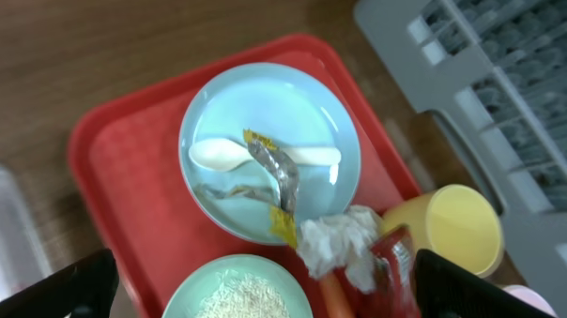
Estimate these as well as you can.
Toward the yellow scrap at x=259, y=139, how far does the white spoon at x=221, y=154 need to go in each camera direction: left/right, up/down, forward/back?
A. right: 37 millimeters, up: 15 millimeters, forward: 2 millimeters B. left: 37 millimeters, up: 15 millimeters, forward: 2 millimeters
A
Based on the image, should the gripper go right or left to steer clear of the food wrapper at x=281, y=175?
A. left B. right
A
